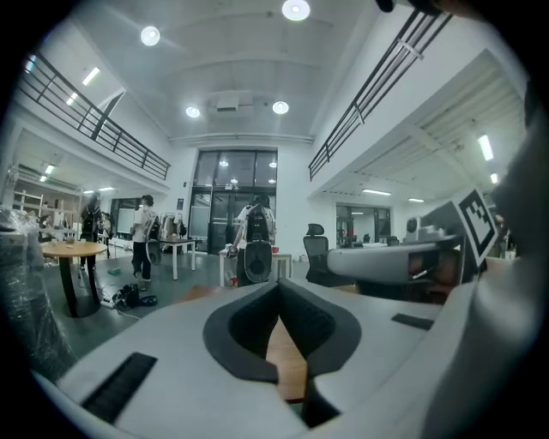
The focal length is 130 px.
Looking at this photo, is the point at <174, 280> or the point at <214, 166> farther from where the picture was taken?
=> point at <214, 166>
What depth does the camera see the point at <305, 262> at (meters)? A rough figure will do. Leave out the unit.
=> 4.0
Tell me the distance from the viewpoint to the point at <308, 129>. Measure in meters. A rough figure will do. Leave out the unit.
=> 4.1
Give me the range from the camera to the point at <167, 303>. Measure in meters. A rough figure will do. Leave out the unit.
=> 1.2
the depth at the point at <303, 250> (meters)? A rough figure will do. Leave out the unit.
=> 4.2
Find the distance between the point at <174, 280> and the point at <196, 146>. Measure in meters. A rough figure will do. Leave out the unit.
=> 4.6
